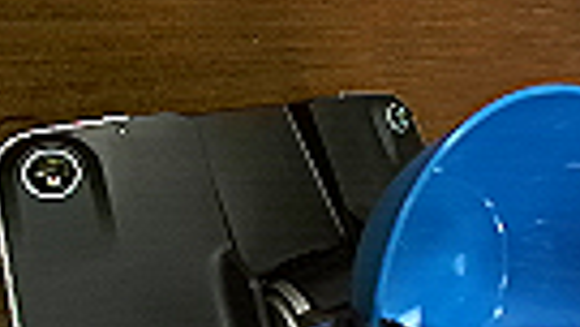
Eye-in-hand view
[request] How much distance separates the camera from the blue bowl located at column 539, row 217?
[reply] 18.6cm.
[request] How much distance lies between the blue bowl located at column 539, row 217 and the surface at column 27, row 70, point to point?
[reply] 80.2cm.
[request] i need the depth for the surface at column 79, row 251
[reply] 42.4cm.
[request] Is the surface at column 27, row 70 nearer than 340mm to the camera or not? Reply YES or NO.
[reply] NO.
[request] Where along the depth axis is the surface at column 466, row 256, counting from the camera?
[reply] 19.1cm.
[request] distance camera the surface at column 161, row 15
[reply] 83.9cm.
